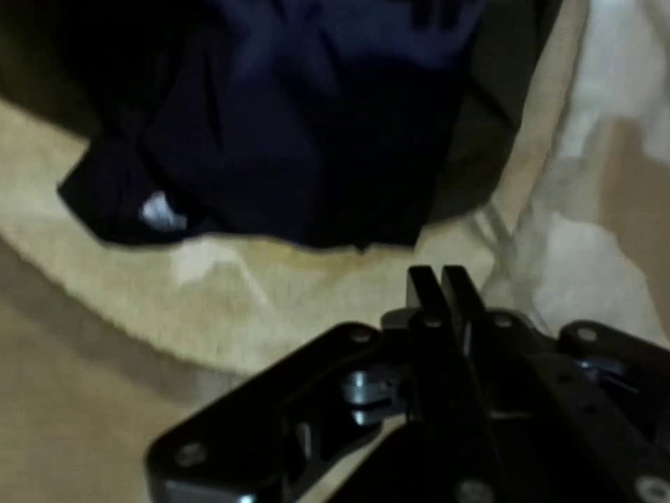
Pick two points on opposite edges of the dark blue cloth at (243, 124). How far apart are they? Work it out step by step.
Real size ≈ 18.9 cm
Endpoints: (103, 124), (453, 124)
Size in the image = 453 − 103 = 350 px
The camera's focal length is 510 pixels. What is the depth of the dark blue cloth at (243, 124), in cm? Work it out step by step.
Depth = focal length × real size / size in the image = 510 × 18.9 / 350 = 27.5 cm
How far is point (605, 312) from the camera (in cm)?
20.1
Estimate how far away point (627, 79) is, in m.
0.200
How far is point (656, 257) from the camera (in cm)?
18.5
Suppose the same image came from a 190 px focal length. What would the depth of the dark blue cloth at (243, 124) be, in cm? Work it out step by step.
Depth = focal length × real size / size in the image = 190 × 18.9 / 350 = 10.3 cm
